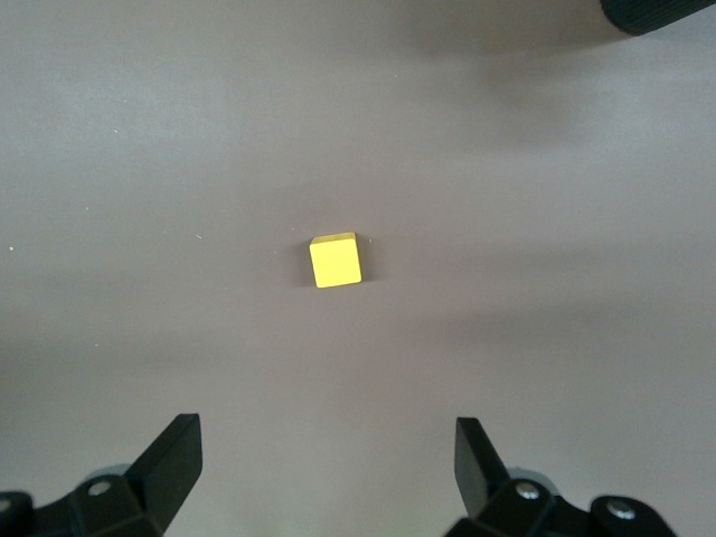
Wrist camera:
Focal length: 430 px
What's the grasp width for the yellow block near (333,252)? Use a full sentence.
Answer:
A gripper closing on the yellow block near (333,252) needs an opening of about 4.9cm.
